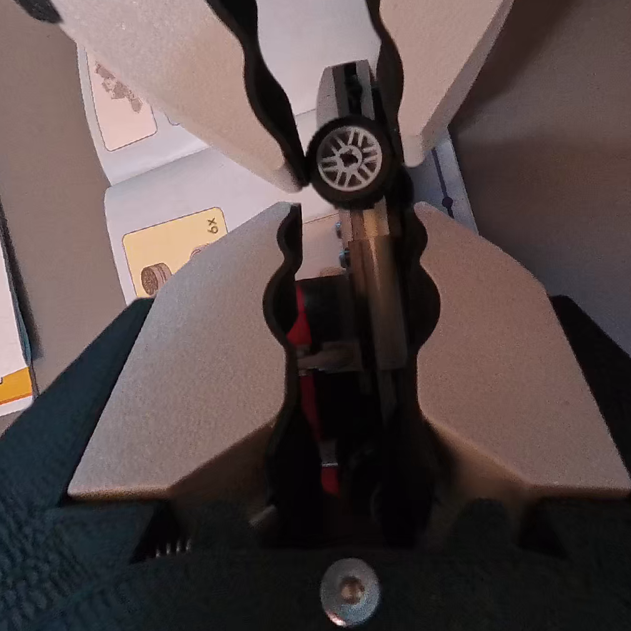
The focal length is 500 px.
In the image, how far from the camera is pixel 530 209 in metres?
0.14

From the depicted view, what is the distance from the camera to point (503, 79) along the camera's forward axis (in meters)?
0.14

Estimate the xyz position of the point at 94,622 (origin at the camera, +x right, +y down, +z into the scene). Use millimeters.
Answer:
(-20, 28, 54)

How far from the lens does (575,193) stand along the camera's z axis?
0.452ft

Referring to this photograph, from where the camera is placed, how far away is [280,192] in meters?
0.17

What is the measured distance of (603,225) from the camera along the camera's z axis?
136 millimetres

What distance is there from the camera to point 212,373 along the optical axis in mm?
82

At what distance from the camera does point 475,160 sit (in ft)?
0.48

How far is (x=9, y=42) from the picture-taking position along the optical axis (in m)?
0.21

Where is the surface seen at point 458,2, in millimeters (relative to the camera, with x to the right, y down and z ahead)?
(22, -48, 68)

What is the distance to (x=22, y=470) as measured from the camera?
7.2 cm

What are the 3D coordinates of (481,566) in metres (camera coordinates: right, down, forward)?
(0.017, 0.024, 0.054)
